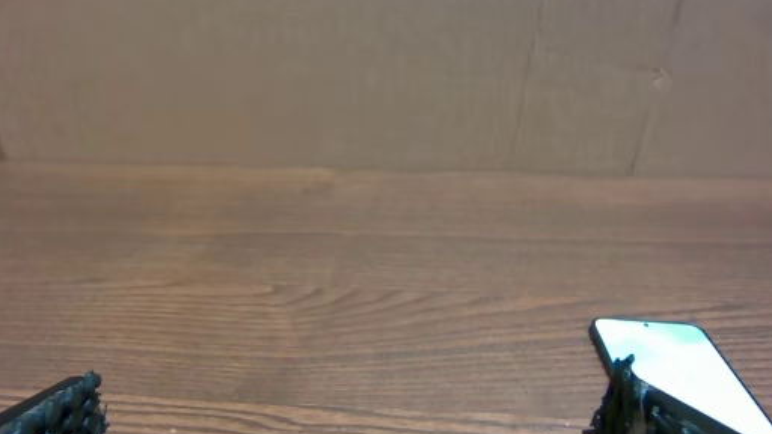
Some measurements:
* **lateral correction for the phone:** right
